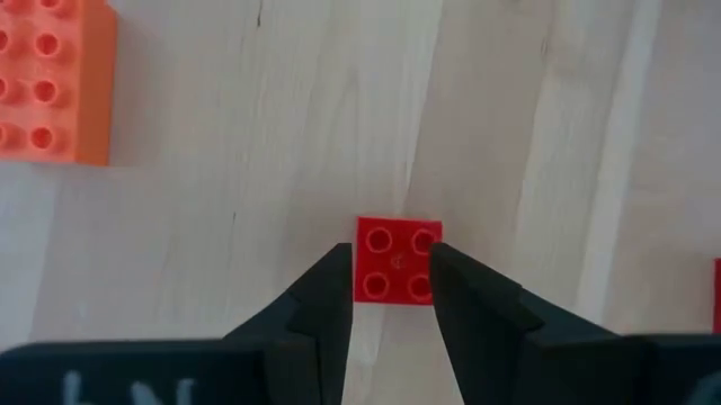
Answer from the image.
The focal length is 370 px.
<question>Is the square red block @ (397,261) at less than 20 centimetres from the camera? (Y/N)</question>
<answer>Y</answer>
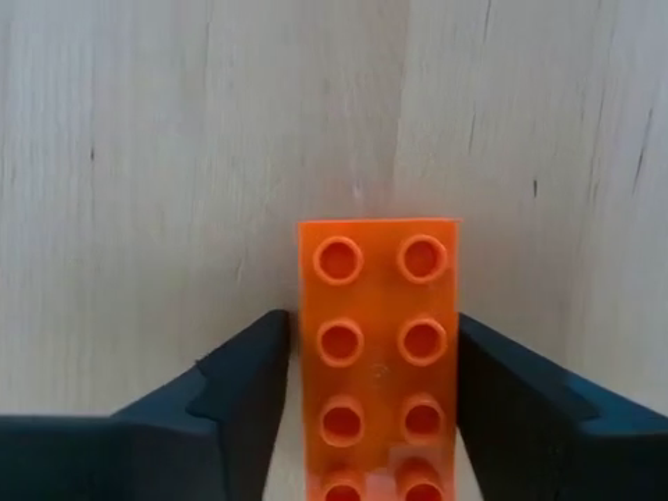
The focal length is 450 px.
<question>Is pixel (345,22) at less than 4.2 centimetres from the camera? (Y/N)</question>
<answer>N</answer>
